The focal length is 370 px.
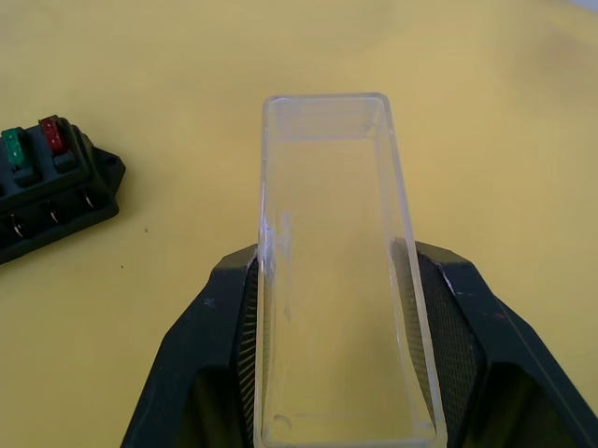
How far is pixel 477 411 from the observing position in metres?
0.060

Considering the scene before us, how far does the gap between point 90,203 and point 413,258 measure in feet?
0.438

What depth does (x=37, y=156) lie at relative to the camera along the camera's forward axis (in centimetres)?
14.7

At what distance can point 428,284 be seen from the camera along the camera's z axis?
0.255 feet

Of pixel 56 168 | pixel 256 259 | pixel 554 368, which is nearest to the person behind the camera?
pixel 554 368

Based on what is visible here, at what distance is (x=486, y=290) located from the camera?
6.7 centimetres

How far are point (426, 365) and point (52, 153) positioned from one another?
0.503 ft

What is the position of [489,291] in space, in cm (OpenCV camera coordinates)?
(3.6, 1.3, 6.7)

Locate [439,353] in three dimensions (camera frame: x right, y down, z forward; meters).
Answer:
(0.028, 0.025, 0.070)

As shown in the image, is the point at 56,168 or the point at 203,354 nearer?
the point at 203,354

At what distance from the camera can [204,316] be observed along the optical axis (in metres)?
0.064

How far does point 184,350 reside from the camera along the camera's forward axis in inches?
2.35

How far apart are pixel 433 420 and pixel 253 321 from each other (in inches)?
1.55

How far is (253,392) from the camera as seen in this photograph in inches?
2.68

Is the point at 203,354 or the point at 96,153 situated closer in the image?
the point at 203,354

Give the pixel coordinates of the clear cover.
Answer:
[336,272]

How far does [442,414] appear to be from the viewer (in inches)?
2.62

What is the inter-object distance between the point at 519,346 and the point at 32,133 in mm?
183
